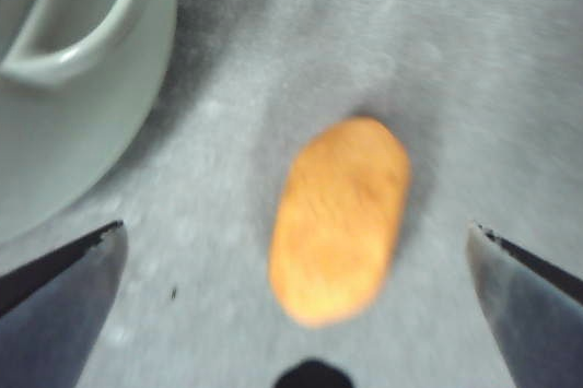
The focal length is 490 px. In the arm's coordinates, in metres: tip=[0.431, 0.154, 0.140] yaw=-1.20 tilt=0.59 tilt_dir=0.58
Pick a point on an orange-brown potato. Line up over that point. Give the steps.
Orange-brown potato: pixel (344, 198)
Where the gripper would land: (328, 237)
Error right in the picture ≈ 0.006 m
Error up in the picture ≈ 0.016 m
Picture right, in the arm's axes = (cos(yaw), sin(yaw)) = (cos(-1.20), sin(-1.20)) = (0.362, -0.932)
Picture up, in the arm's axes = (-sin(yaw), cos(yaw)) = (0.932, 0.362)
Move = error right × picture right + error up × picture up = 0.006 × (0.362, -0.932) + 0.016 × (0.932, 0.362) = (0.017, 0.000) m
New position = tip + move = (0.431, 0.154) + (0.017, 0.000) = (0.448, 0.154) m
Distance to move = √(0.017² + 0.000²) = 0.017 m
Lined up before moving (within 0.02 m)? 0.017 < 0.02, so yes
